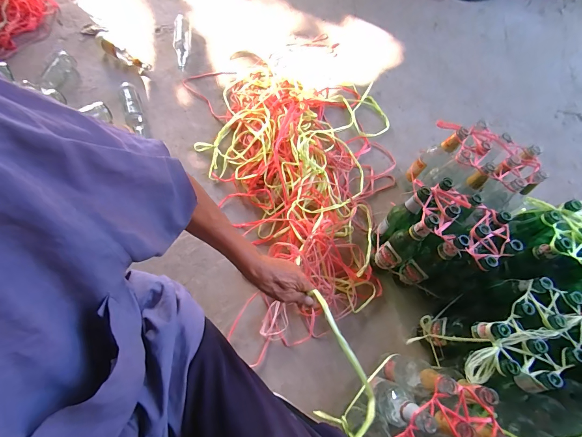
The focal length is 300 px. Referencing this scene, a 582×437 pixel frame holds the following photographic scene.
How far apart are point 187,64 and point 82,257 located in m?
1.130

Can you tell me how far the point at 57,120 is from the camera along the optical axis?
219 mm

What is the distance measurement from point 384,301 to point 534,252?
1.138 feet

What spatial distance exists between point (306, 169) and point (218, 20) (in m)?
0.822

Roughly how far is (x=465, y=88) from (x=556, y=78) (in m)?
0.380

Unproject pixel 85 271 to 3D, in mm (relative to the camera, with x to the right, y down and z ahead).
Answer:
(-146, 38, 213)

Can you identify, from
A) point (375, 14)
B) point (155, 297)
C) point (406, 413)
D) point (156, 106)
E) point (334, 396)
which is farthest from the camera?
point (375, 14)

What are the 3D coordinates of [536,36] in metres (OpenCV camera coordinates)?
(1.007, -0.749, 1.238)

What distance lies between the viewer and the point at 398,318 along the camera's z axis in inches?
30.34

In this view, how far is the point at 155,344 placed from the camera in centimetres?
36.7

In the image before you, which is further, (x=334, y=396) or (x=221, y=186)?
(x=221, y=186)

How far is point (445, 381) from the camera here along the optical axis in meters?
0.501

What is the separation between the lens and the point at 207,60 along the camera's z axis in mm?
1179

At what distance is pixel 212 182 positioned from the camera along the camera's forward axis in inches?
37.25

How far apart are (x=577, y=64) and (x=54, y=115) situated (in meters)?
1.666

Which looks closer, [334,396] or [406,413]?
[406,413]

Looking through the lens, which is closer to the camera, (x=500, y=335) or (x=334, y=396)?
(x=500, y=335)

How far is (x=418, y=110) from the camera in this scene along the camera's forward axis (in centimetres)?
105.4

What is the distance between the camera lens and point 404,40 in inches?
47.51

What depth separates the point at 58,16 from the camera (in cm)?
118.5

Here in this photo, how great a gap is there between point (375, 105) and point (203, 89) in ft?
2.051

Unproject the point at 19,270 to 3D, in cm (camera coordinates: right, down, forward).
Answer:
(-16.1, 3.1, 17.9)

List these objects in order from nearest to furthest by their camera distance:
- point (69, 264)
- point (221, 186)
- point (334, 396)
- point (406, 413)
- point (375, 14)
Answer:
point (69, 264) → point (406, 413) → point (334, 396) → point (221, 186) → point (375, 14)
